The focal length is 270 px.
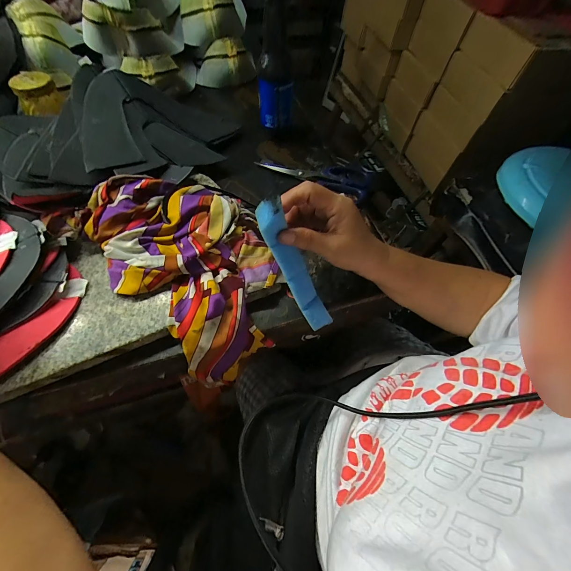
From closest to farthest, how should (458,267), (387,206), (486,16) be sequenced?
(458,267)
(486,16)
(387,206)

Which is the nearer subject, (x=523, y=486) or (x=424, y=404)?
(x=523, y=486)

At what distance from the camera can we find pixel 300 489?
0.328 metres

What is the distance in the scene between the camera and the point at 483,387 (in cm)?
22.1

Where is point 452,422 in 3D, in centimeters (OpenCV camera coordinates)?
(13.6, 11.1, 22.2)

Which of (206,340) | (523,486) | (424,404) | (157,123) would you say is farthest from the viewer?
(157,123)

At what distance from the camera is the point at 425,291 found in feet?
1.036

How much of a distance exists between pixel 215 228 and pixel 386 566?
321 mm

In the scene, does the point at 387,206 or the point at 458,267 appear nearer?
the point at 458,267

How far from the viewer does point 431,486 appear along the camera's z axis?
19.4 centimetres

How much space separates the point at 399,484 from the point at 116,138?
1.776ft

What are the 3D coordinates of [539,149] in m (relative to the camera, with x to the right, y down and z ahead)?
(0.550, -0.295, 0.593)

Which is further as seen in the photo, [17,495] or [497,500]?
[17,495]

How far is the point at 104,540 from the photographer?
36.5 centimetres

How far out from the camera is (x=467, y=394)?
0.749 ft

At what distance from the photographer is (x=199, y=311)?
0.297m

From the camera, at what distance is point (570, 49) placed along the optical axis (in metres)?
0.528

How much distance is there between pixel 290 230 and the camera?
261 mm

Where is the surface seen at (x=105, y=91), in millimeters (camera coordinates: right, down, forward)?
(-278, -299, 422)

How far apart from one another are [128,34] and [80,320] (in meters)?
0.530

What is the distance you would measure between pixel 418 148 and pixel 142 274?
932 mm

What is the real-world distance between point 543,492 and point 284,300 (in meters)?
0.253

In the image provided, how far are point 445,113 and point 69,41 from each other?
36.28 inches
